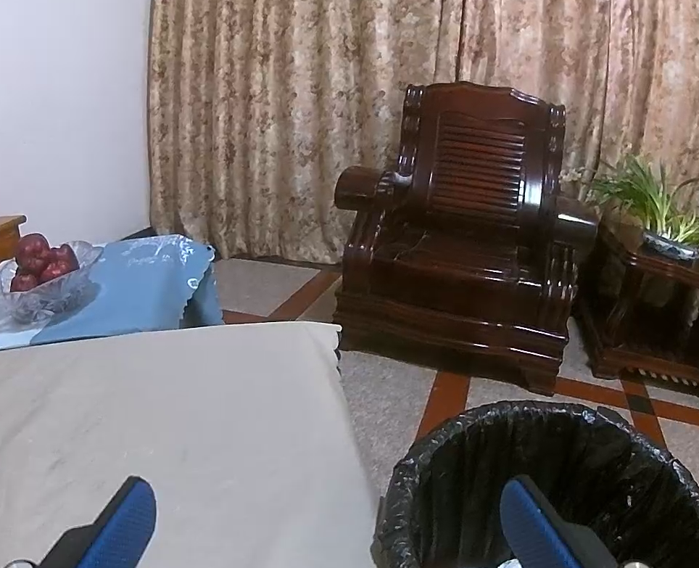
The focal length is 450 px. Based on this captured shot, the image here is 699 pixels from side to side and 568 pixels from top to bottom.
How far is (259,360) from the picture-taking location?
1.926ft

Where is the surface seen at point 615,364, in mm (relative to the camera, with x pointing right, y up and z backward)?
(1005, -260, -1452)

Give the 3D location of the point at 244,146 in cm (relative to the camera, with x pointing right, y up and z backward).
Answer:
(-55.6, 76.8, -232.5)

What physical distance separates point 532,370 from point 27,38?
100.06 inches

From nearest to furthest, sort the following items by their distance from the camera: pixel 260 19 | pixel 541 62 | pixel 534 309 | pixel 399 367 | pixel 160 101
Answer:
pixel 534 309 → pixel 399 367 → pixel 541 62 → pixel 260 19 → pixel 160 101

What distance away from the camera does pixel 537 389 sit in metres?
1.37

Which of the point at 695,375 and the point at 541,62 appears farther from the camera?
the point at 541,62

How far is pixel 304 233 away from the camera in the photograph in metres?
2.42

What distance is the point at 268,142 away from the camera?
7.536 ft

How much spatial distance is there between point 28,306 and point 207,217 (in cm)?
193.7

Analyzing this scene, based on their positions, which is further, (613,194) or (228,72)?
(228,72)

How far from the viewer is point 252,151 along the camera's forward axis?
2.32m

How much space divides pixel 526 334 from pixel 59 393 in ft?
4.17

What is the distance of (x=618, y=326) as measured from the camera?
1414 mm

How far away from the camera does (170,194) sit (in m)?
2.54

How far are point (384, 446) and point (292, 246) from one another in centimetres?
153.2

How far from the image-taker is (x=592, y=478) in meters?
0.42

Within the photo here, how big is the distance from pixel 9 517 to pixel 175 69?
2.59 m

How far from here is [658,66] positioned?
150.7 cm

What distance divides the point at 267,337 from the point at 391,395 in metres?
0.79

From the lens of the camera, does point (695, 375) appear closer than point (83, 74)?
Yes

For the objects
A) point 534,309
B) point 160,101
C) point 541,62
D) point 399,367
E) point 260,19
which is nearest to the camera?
point 534,309

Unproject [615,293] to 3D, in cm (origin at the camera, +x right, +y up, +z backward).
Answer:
(97.4, 0.5, -143.3)
